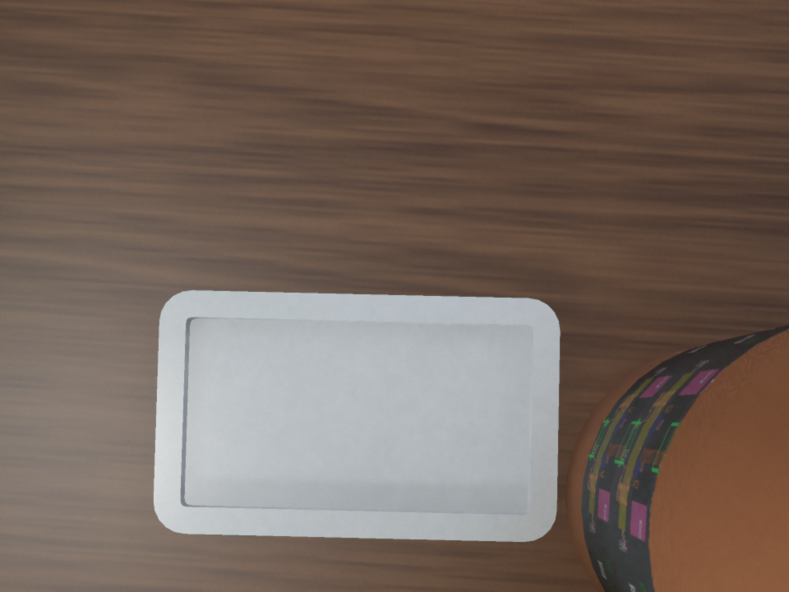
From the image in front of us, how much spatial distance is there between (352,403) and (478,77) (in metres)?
0.09

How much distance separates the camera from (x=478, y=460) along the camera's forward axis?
1.460ft

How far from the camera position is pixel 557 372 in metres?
0.44

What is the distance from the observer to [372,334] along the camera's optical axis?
44.7 centimetres

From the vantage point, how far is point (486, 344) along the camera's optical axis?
44.7 centimetres

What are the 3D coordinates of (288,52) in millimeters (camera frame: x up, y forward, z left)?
(62, 455, 27)

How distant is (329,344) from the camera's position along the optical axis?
17.59 inches

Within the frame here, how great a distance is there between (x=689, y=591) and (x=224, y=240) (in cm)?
21.7

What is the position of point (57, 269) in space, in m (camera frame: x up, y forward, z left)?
(0.007, 0.451, 0.085)

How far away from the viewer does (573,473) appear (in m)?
0.43

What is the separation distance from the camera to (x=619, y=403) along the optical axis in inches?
15.85

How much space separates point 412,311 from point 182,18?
3.78 inches

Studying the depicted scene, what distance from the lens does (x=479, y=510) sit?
0.44 metres

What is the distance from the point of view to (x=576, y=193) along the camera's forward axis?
45.2cm

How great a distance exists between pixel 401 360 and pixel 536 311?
0.04 metres

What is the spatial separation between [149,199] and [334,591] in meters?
0.11

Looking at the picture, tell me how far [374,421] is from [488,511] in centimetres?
3.6

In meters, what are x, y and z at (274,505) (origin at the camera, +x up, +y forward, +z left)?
(-0.052, 0.444, 0.030)
